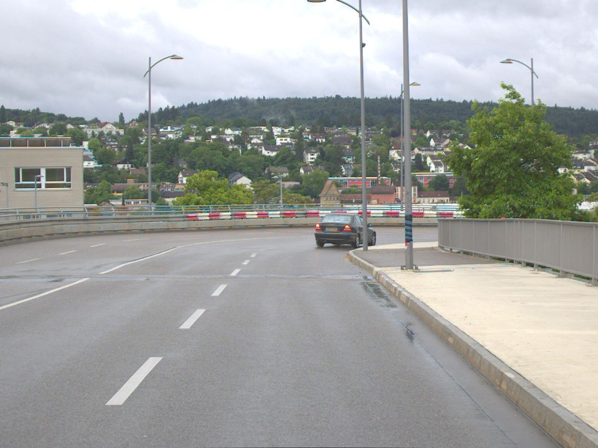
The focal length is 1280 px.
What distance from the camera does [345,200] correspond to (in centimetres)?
7435

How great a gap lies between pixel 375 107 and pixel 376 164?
1.92 meters

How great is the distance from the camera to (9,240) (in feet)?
146

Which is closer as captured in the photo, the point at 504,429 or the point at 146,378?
the point at 504,429

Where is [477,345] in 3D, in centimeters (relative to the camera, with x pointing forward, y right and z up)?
(1268, 177, -120)

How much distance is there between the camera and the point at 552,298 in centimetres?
1757

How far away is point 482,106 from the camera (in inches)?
1513

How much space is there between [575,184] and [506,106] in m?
3.23

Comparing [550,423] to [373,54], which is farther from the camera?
[373,54]

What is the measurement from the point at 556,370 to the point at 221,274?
1726cm

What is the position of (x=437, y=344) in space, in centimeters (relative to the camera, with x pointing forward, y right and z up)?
(1386, 150, -130)

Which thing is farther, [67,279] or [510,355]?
[67,279]

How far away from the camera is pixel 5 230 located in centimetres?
4449

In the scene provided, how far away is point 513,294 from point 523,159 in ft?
62.2

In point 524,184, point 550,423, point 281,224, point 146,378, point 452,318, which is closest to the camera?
point 550,423

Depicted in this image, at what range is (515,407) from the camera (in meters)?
9.54

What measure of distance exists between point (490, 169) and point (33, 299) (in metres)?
20.8

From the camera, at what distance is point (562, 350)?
11.7 metres

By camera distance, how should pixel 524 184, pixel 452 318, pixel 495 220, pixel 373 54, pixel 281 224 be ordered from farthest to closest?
pixel 281 224, pixel 373 54, pixel 524 184, pixel 495 220, pixel 452 318

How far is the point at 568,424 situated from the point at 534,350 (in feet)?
11.9

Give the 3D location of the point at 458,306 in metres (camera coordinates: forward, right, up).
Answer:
(17.02, 2.12, -1.09)

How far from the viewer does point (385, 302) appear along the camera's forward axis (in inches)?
787

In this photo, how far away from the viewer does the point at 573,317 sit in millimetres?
14899
